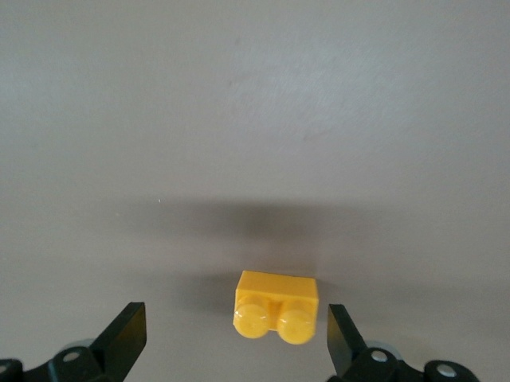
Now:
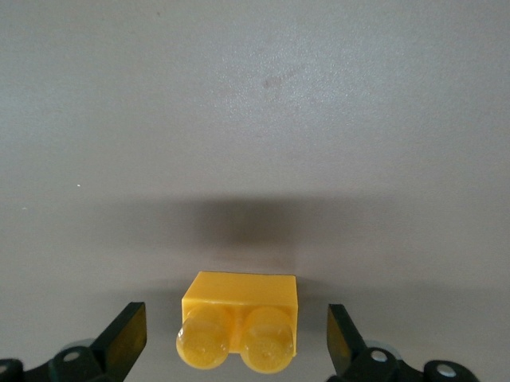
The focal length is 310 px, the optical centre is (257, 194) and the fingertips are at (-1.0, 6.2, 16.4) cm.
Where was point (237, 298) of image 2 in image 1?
[274, 291]
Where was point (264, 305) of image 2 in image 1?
[293, 297]
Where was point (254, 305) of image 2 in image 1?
[286, 297]
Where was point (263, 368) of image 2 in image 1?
[292, 340]
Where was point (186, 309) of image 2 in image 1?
[238, 297]
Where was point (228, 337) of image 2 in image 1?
[268, 319]
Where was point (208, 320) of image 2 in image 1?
[255, 305]
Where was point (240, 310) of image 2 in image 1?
[276, 300]
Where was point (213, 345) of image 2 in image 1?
[259, 323]
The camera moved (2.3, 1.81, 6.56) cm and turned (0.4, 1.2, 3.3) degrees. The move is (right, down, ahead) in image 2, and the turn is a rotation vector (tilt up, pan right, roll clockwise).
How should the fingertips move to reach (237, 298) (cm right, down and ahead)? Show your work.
Match in image 1: (274, 291)
Lens distortion: small
Without the rotation = (274, 291) rotated by (-0.4, -1.2, -3.3) degrees = (273, 292)
Shift in x = 273 - 237 = 36 px
Pixels from centre = 273 - 257 = 16 px
Depth = (focal length * move right - pixels from centre * move ahead) / shift = (310 * 2.3 - 16 * 6.56) / 36 = (713 - 104.96) / 36 = 608.04 / 36 = 16.9 cm
Right of the camera = (x - centre x) * depth / focal length = (237 - 257) * 16.9 / 310 = -1.1 cm
Down from the camera = (y - centre y) * depth / focal length = (298 - 194) * 16.9 / 310 = 5.7 cm
From the fingertips = (right, down, depth) - fingertips = (-1.1, 5.7, 16.9) - (-1.0, 6.2, 16.4) = (-0.1, -0.5, 0.5) cm
Between the fingers? maybe
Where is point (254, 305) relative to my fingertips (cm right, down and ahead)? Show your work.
Match in image 1: (286, 297)
Lens distortion: small
Without the rotation = (286, 297) rotated by (-0.4, -1.2, -3.3) degrees = (285, 298)
Shift in x = 285 - 254 = 31 px
Pixels from centre = 285 - 257 = 28 px
Depth = (focal length * move right - pixels from centre * move ahead) / shift = (310 * 2.3 - 28 * 6.56) / 31 = (713 - 183.68) / 31 = 529.32 / 31 = 17.1 cm
Right of the camera = (x - centre x) * depth / focal length = (254 - 257) * 17.1 / 310 = -0.2 cm
Down from the camera = (y - centre y) * depth / focal length = (305 - 194) * 17.1 / 310 = 6.1 cm
From the fingertips = (right, down, depth) - fingertips = (-0.2, 6.1, 17.1) - (-1.0, 6.2, 16.4) = (0.8, -0.1, 0.7) cm
Between the fingers? maybe
